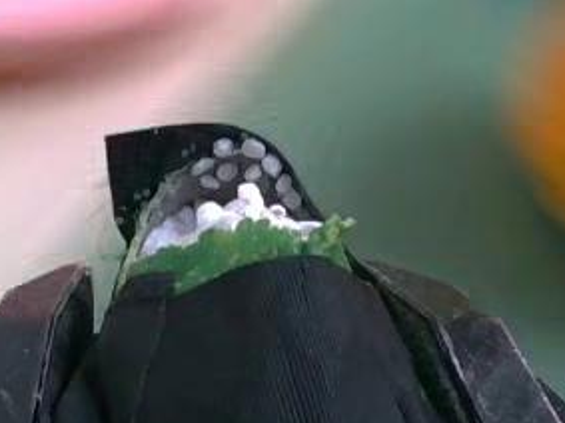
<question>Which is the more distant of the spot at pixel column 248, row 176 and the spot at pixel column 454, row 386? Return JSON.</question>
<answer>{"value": "spot at pixel column 248, row 176"}</answer>
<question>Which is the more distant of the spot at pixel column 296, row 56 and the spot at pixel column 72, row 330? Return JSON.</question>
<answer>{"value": "spot at pixel column 296, row 56"}</answer>
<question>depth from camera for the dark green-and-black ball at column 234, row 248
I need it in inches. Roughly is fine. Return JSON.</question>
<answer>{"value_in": 3}</answer>
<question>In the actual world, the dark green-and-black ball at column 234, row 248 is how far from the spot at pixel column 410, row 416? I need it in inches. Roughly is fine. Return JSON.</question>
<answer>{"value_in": 1}</answer>
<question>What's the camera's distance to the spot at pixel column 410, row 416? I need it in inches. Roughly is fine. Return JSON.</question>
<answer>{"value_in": 3}</answer>
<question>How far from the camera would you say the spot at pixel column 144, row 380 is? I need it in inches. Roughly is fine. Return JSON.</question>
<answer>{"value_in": 3}</answer>
